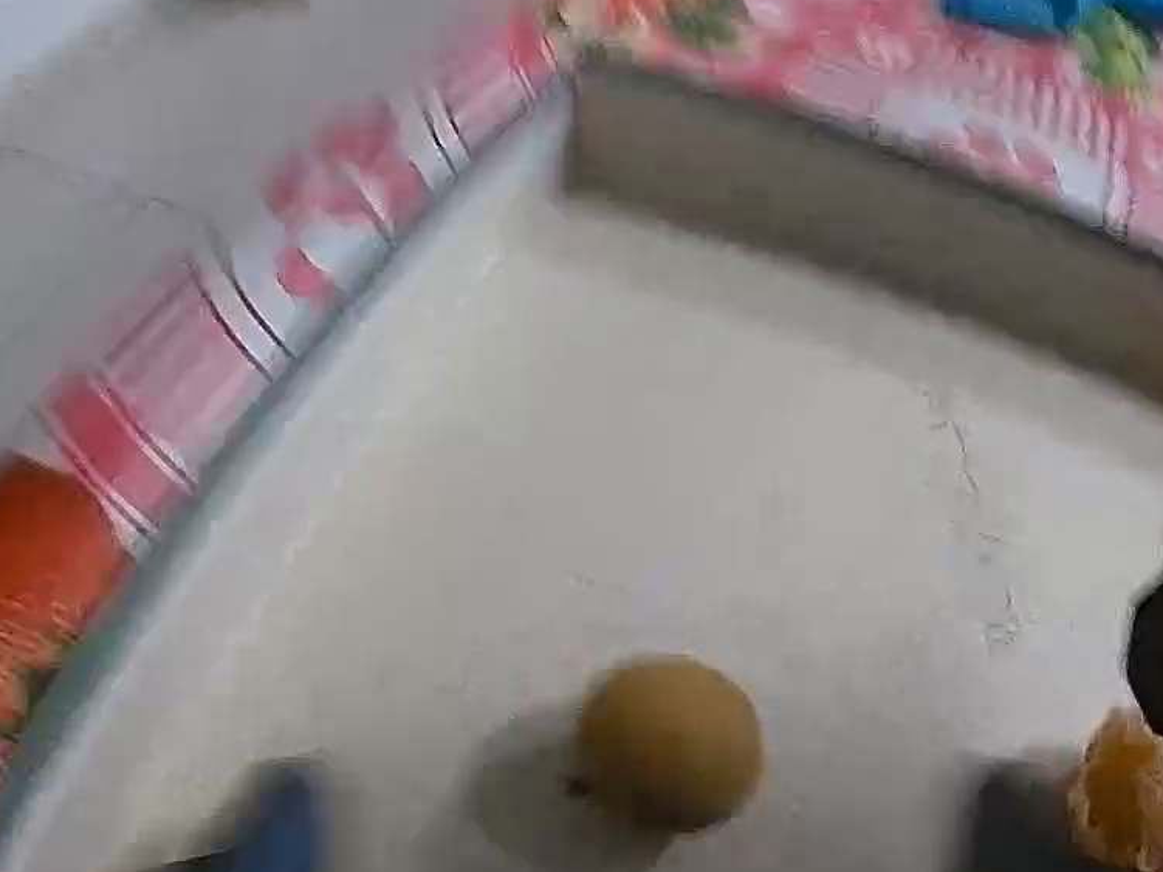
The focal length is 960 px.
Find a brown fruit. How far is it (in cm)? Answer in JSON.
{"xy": [668, 742], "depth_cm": 12.3}
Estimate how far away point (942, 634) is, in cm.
16.3
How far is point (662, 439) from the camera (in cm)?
18.2
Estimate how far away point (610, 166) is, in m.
0.211
